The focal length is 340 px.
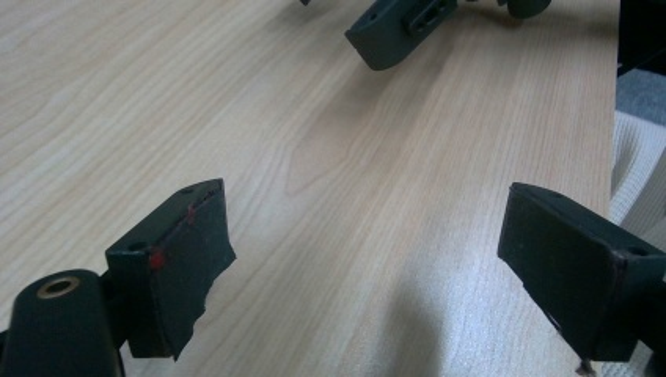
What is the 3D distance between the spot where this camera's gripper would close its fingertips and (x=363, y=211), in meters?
0.029

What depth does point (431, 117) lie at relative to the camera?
0.174 metres

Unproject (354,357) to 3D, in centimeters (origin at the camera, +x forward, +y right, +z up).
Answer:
(11.1, 0.7, -5.5)

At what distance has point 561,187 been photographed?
6.08 inches

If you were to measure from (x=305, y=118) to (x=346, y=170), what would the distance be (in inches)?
1.44

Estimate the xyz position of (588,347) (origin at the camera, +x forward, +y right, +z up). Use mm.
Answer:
(68, 51, -32)

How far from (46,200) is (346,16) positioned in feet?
0.623

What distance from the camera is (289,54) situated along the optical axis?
196 mm

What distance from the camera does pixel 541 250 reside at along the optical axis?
0.080 m

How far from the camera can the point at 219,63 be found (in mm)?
188

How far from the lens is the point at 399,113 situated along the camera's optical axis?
17.4 centimetres

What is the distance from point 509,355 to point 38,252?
172mm

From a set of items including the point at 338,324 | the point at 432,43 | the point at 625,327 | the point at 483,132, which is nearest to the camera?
the point at 625,327

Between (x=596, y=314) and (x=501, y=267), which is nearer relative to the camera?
(x=596, y=314)

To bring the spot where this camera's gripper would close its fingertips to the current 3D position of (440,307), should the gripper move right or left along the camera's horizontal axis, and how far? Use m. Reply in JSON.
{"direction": "right", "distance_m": 0.029}

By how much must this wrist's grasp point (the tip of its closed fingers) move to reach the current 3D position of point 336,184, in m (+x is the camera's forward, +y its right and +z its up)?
(0.035, -0.008, 0.009)

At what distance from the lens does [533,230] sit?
0.271 ft

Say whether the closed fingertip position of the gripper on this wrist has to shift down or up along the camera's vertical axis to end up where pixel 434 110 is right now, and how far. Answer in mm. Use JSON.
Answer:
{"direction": "up", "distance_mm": 48}

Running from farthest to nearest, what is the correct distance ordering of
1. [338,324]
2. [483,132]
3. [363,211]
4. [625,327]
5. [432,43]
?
[432,43]
[483,132]
[363,211]
[338,324]
[625,327]

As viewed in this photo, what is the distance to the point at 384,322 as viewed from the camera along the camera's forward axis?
0.118 meters

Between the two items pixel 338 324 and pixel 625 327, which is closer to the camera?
pixel 625 327

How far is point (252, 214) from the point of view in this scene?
0.453ft

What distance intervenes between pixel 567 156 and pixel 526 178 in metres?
0.029

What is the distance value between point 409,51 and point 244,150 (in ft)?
0.271

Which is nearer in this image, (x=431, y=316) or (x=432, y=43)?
(x=431, y=316)

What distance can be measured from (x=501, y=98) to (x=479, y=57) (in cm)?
3.5

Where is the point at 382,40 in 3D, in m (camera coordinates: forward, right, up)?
(0.127, 0.018, 0.056)
